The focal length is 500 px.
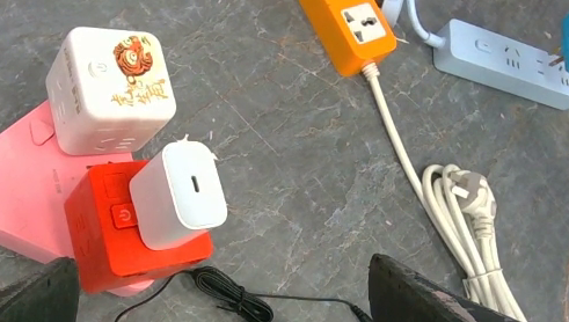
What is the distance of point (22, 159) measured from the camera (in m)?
0.281

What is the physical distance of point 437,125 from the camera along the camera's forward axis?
19.26 inches

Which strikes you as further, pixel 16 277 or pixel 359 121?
pixel 359 121

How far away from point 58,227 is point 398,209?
0.910ft

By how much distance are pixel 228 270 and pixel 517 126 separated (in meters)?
0.345

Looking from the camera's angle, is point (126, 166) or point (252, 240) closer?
point (126, 166)

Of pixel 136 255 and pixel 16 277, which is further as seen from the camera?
pixel 16 277

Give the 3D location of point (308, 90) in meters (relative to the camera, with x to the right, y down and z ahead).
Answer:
(0.019, -0.059, 0.441)

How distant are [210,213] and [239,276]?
14.3 centimetres

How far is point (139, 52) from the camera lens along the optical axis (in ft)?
0.943

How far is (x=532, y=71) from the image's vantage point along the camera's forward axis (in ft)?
1.732

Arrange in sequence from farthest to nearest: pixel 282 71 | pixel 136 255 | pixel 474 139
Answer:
1. pixel 474 139
2. pixel 282 71
3. pixel 136 255

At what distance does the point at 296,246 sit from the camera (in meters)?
0.385

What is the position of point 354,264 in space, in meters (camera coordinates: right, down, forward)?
(0.054, 0.083, 0.401)

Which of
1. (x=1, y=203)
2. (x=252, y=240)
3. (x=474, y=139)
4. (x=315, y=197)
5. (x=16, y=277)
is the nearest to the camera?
(x=1, y=203)

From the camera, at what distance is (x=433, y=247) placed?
1.443 feet

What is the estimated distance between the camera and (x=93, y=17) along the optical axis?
1.244 feet

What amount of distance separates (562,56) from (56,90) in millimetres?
499

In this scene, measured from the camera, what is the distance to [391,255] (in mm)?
419

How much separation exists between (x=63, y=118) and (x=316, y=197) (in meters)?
0.207

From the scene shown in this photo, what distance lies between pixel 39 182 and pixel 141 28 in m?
0.164

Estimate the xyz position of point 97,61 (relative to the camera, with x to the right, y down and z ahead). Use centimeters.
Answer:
(-10.2, -5.4, 26.8)

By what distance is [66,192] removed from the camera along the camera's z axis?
29.1 cm
